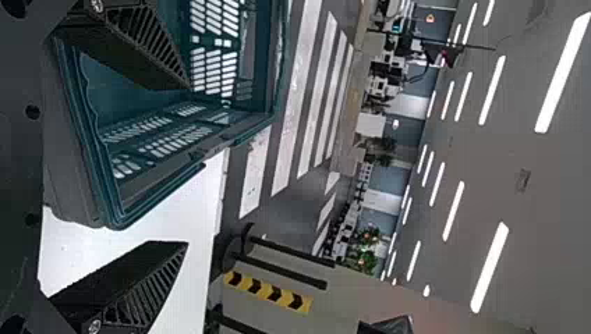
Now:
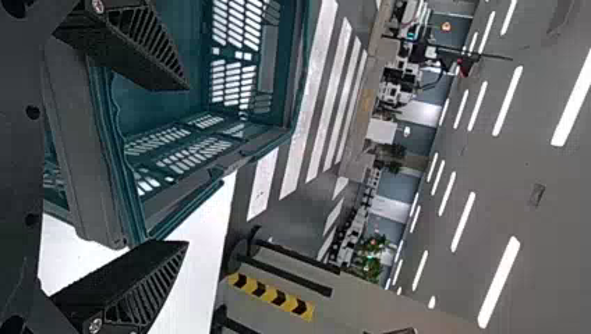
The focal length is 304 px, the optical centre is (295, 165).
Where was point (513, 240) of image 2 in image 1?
[502, 226]
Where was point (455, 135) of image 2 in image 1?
[442, 126]
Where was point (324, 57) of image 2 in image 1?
[310, 50]
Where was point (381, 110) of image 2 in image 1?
[369, 104]
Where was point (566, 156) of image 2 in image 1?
[549, 142]
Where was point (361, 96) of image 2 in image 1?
[349, 90]
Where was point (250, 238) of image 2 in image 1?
[243, 236]
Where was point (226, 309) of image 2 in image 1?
[222, 308]
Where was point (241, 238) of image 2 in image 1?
[234, 236]
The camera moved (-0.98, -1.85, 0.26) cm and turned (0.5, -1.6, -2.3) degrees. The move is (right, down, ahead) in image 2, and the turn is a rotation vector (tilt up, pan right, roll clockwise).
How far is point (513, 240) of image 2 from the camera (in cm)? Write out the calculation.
Same point in image 1: (502, 226)
Lens distortion: small
Corrected for the turn = (502, 226) rotated by (-0.5, 1.6, 2.3) degrees = (512, 239)
Parallax in x = 512 - 513 = -1 px, too small to triangulate
Depth ≈ 360.1 cm
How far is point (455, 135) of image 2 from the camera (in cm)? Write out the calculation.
Same point in image 1: (442, 126)
Lens distortion: small
Corrected for the turn = (442, 126) rotated by (-0.5, 1.6, 2.3) degrees = (454, 134)
Parallax in x = 454 - 455 = -1 px, too small to triangulate
Depth ≈ 933.7 cm
